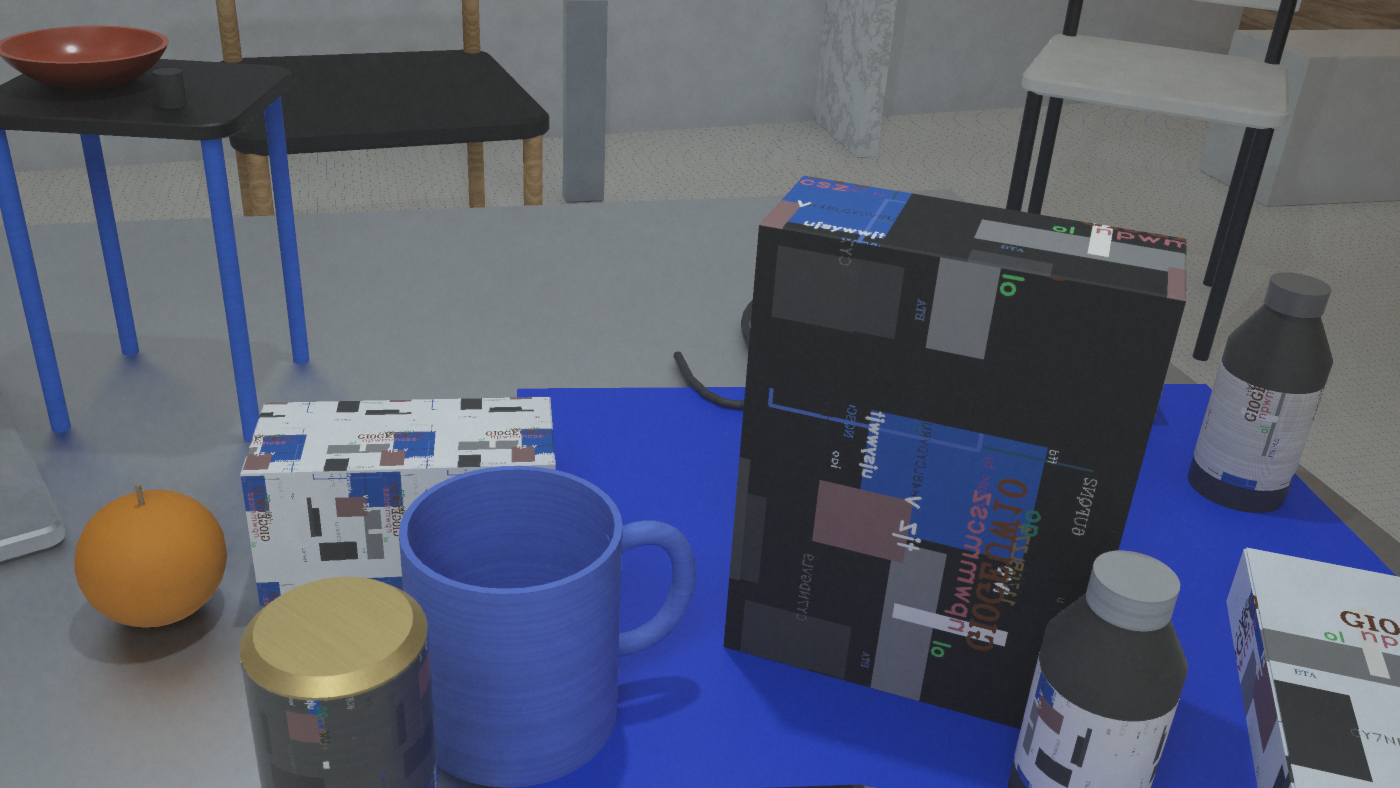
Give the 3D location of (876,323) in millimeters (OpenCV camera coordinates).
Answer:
(67, -27, 461)

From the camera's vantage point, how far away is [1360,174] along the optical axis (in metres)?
3.032

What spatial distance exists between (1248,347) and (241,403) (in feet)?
1.799

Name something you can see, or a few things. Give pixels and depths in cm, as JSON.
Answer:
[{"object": "bowl", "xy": [83, 50], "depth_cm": 67.2}, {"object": "bottle", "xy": [1265, 398], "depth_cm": 65.1}]

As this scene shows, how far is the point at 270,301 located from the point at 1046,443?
1.925 feet

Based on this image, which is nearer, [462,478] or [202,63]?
[462,478]

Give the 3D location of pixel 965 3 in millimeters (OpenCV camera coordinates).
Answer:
(750, -1103, 3457)

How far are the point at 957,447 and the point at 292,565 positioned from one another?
0.303m

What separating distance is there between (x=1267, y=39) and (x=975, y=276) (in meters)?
2.962

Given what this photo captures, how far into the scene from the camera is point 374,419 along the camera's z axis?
57.5 cm

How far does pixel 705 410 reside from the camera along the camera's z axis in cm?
75.0

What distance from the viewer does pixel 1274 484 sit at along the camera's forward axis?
0.675 metres

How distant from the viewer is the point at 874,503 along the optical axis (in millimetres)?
497

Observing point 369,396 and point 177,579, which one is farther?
point 369,396

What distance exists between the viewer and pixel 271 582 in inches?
22.05

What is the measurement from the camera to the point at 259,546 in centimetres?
55.0

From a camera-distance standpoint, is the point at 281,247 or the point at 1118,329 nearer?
the point at 1118,329

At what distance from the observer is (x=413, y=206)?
2.687 m
